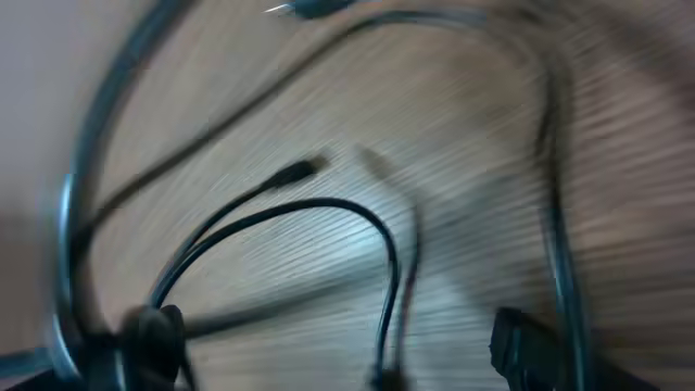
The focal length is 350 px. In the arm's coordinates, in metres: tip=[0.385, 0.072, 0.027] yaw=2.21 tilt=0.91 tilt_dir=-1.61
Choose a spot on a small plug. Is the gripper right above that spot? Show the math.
Small plug: pixel (305, 168)
Going straight down, the gripper lands at: (425, 301)
Gap right in the image ~ -0.069 m
Gap up in the image ~ 0.055 m
Image right, in the arm's axes = (cos(yaw), sin(yaw)) = (cos(2.21), sin(2.21)) = (-0.597, 0.803)
Image up, in the arm's axes = (-sin(yaw), cos(yaw)) = (-0.803, -0.597)
Move = gap right * image right + gap up * image up = -0.069 * (-0.597, 0.803) + 0.055 * (-0.803, -0.597) = (-0.003, -0.088) m
Goal = tip + move = (0.385, 0.072) + (-0.003, -0.088) = (0.382, -0.016) m
Length of the move = sqrt((-0.003)**2 + (-0.088)**2) = 0.088 m
Lined up (within 0.02 m)? 0.088 >= 0.02, so no
